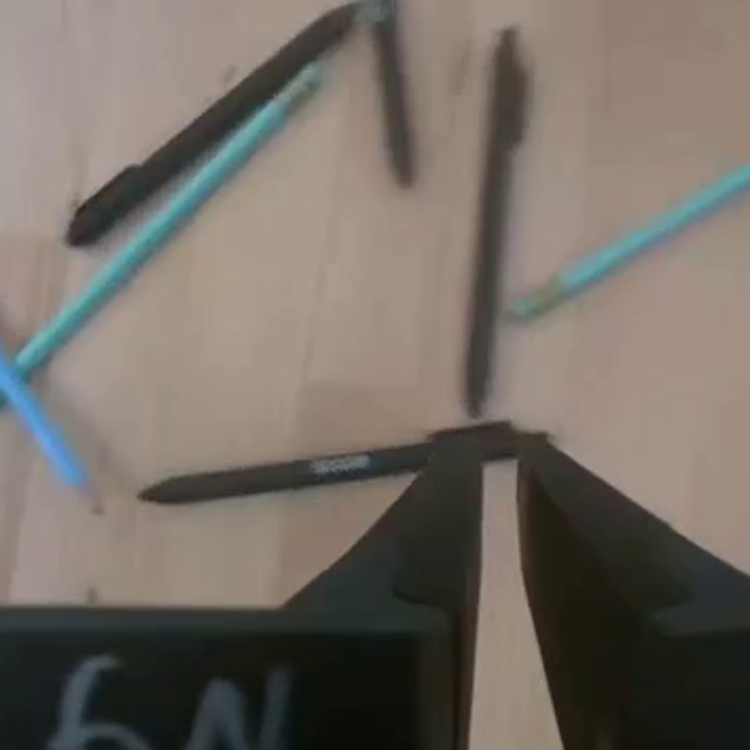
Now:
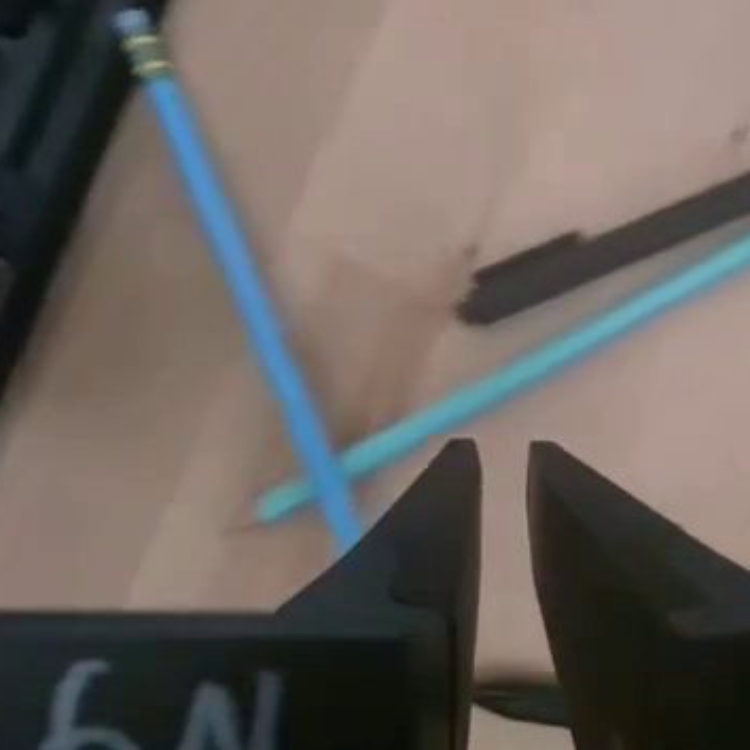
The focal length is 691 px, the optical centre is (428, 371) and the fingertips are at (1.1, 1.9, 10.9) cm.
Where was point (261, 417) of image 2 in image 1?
out of view
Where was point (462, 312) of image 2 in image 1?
[74, 239]
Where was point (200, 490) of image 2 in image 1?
out of view
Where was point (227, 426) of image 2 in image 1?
out of view
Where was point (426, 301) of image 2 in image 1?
[53, 241]
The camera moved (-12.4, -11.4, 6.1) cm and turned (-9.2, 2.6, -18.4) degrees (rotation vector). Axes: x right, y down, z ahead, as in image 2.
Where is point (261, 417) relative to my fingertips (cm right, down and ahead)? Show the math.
In image 1: out of view, so can't triangulate
Estimated depth ≈ 17.6 cm
Right of the camera = (x - centre x) · depth / focal length = (261 - 428) · 17.6 / 691 = -4.3 cm
Down from the camera = (y - centre y) · depth / focal length = (417 - 371) · 17.6 / 691 = 1.2 cm
From the fingertips = (right, down, depth) - fingertips = (-4.3, 1.2, 17.6) - (1.1, 1.9, 10.9) = (-5.4, -0.7, 6.7) cm
Between the fingers? no
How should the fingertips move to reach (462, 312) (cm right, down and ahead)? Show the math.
In image 1: (74, 239)
Lens distortion: small
Without the rotation = (74, 239) rotated by (9.2, -2.6, 18.4) degrees = (95, -6)
Parallax in x = 95 - 462 = -367 px
Pixels from centre = 95 - 428 = -333 px
Depth = (focal length · move right - pixels from centre · move ahead) / parallax = (691 · (-12.4) - (-333) · 6.1) / (-367) = (-8568.4 - (-2031.3)) / (-367) = -6537.1 / (-367) = 17.8 cm
Right of the camera = (x - centre x) · depth / focal length = (462 - 428) · 17.8 / 691 = 0.9 cm
Down from the camera = (y - centre y) · depth / focal length = (312 - 371) · 17.8 / 691 = -1.5 cm
From the fingertips = (right, down, depth) - fingertips = (0.9, -1.5, 17.8) - (1.1, 1.9, 10.9) = (-0.2, -3.4, 6.9) cm
Between the fingers? no
